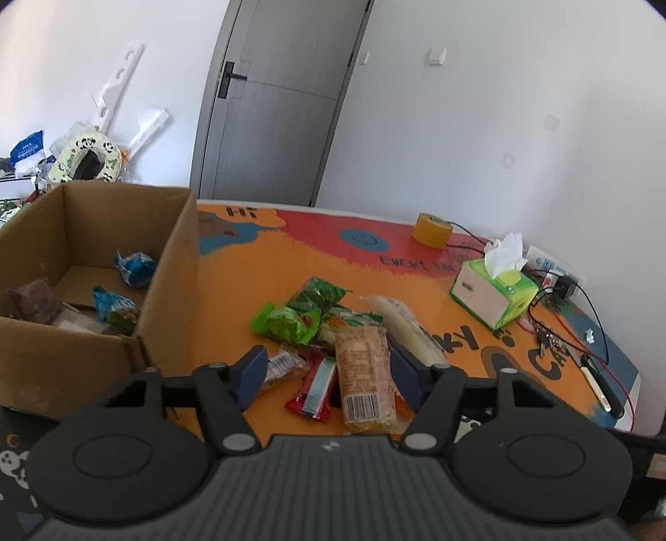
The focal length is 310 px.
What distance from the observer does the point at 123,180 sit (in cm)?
141.1

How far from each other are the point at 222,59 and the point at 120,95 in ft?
2.098

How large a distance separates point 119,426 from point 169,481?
0.078 ft

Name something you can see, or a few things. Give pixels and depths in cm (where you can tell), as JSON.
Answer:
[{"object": "pen", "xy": [595, 388]}, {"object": "green tissue box", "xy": [493, 291], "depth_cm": 38.8}, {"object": "grey door", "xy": [283, 96], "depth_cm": 169.5}, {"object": "long tan bar", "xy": [365, 375], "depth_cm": 22.5}, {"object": "cardboard box", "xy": [167, 266], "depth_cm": 16.5}, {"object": "orange table mat", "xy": [233, 300], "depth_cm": 31.6}]

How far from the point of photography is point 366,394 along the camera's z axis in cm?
21.5

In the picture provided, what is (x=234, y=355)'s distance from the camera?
0.252m

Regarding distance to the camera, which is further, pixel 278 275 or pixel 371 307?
pixel 278 275

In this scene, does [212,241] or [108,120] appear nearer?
[212,241]

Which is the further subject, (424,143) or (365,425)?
(424,143)

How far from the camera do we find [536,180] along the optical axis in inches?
29.63

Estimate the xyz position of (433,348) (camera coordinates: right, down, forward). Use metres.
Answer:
(0.099, 0.067, 0.281)

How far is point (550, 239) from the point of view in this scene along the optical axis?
0.726 metres

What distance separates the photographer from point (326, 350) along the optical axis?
268mm

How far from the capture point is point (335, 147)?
1.932 meters

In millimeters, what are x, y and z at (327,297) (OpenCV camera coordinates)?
(-3, 19, 300)

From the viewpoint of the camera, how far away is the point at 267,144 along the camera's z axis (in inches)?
72.51

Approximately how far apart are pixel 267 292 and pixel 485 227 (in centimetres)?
86.6

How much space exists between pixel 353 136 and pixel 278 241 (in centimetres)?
150.9
